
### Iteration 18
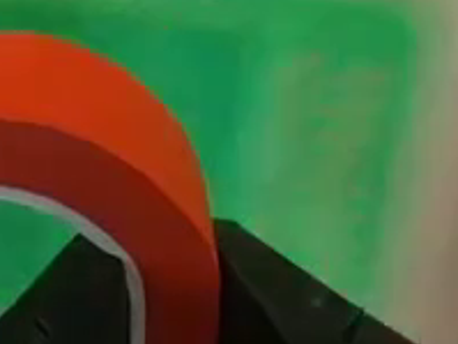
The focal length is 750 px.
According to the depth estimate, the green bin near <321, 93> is 28.3 centimeters from the camera.
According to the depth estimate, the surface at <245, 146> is 27.2 centimeters from the camera.

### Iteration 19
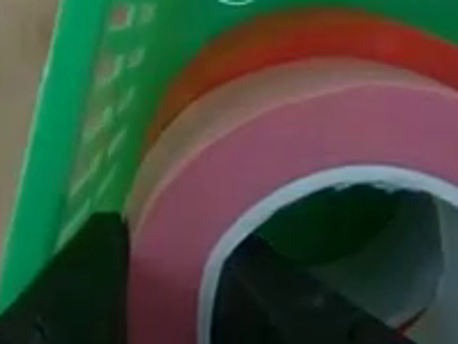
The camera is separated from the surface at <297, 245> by 14.9 centimeters.
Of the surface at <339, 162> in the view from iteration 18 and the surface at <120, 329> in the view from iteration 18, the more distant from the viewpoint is the surface at <339, 162> in the view from iteration 18.
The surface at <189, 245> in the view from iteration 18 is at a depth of 8.9 centimeters.
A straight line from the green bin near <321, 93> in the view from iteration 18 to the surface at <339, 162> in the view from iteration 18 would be 2.8 centimeters long.
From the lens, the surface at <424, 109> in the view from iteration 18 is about 31.0 centimeters away.
